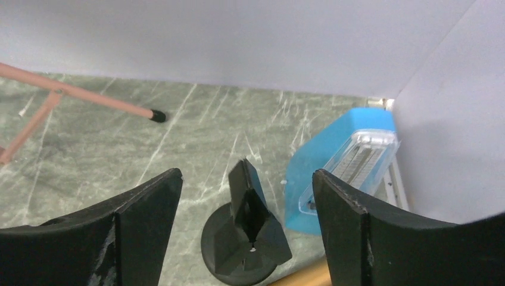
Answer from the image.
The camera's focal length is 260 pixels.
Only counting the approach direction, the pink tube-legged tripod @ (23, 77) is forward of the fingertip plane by 14.5 cm.
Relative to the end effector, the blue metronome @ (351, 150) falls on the right.
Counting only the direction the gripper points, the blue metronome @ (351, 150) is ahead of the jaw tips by 5.9 cm.
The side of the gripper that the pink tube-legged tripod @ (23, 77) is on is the left.
